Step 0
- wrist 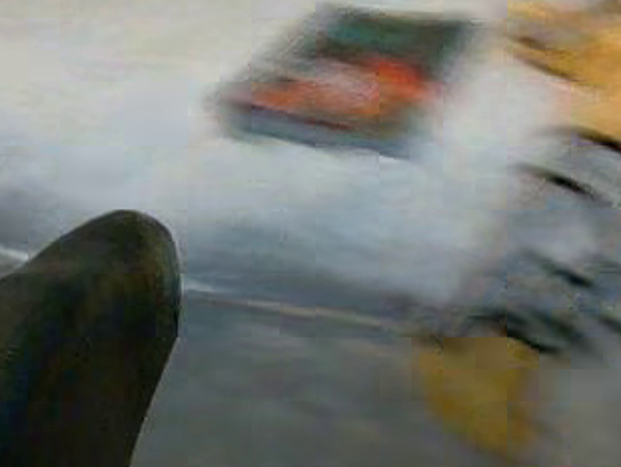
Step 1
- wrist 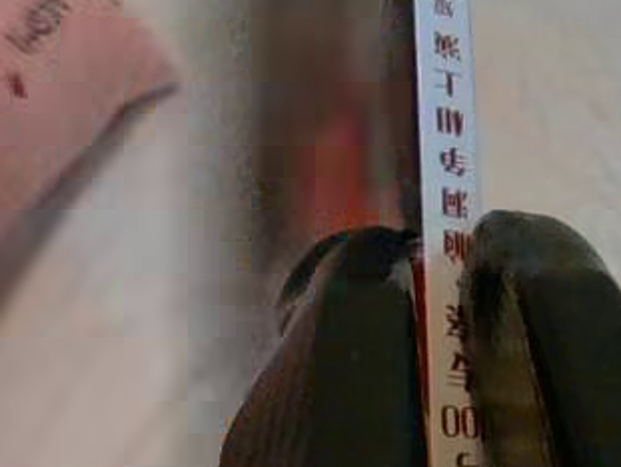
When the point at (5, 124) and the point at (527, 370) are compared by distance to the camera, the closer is the point at (527, 370).
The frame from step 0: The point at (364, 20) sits 767 mm from the camera.
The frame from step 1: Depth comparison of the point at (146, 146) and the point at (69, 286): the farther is the point at (146, 146).
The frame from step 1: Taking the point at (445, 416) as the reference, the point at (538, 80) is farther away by 478 mm.
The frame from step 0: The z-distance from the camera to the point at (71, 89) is 743 mm.
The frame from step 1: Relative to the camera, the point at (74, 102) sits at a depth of 390 mm.
